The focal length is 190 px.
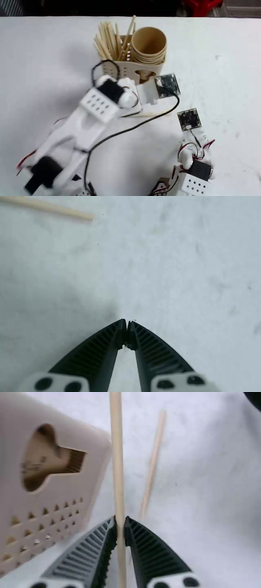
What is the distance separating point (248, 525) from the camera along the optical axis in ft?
0.67

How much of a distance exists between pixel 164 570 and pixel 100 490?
15.9 centimetres

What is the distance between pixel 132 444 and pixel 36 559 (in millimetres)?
220

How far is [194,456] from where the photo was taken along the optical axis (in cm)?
20.0

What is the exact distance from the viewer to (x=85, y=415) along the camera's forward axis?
0.22m

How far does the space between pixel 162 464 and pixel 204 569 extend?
134mm

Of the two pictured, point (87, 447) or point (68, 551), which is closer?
point (68, 551)

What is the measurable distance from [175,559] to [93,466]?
143mm

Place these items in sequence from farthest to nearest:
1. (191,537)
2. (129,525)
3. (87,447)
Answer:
(191,537) → (87,447) → (129,525)

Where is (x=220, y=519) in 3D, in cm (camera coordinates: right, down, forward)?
(10.5, 3.6, 20.8)

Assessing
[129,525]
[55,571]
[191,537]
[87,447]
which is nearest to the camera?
[55,571]

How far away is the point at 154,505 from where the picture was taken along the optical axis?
8.74 inches

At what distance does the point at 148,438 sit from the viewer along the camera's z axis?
20.7 cm

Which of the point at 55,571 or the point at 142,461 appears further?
the point at 142,461

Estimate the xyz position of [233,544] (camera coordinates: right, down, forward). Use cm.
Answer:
(12.1, 6.4, 21.0)

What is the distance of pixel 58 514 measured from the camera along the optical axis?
0.18m

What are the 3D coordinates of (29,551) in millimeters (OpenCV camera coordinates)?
(-84, 55, 162)

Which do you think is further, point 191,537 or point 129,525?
point 191,537

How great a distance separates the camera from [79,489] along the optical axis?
20.0cm

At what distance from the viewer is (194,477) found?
20.5cm

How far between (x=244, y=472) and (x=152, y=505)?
10.3 cm

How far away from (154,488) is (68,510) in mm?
100

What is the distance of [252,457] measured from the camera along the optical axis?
0.19 metres
